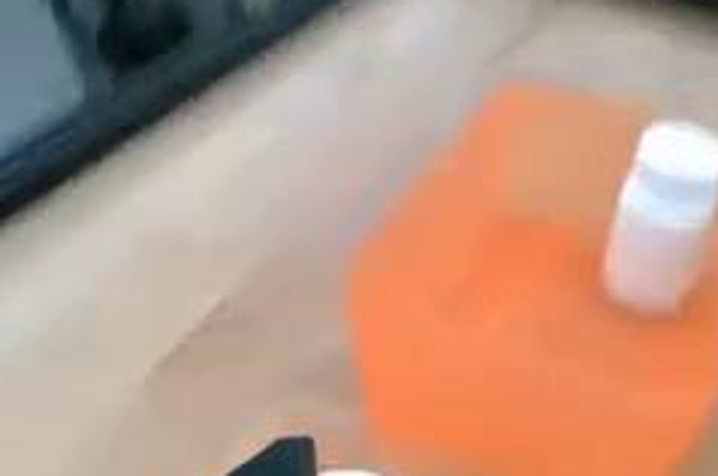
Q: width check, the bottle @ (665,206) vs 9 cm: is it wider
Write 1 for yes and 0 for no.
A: 0
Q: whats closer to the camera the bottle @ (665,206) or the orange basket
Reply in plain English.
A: Between the bottle @ (665,206) and the orange basket, the one closer to the camera is the orange basket.
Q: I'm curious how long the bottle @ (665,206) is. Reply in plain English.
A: The overall length of the bottle @ (665,206) works out to 8.1 cm.
